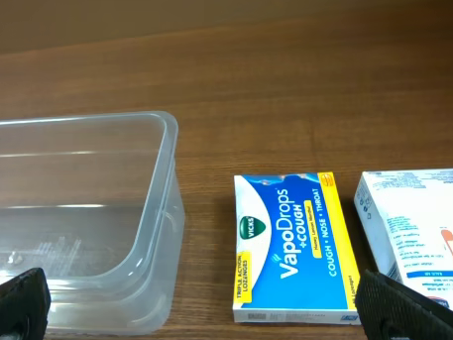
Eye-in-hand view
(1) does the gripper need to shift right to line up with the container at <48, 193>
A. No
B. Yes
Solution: A
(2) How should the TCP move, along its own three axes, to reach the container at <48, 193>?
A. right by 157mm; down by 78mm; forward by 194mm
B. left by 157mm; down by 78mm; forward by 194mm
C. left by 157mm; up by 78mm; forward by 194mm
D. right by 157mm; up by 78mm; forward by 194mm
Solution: B
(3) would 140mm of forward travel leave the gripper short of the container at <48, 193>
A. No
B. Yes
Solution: B
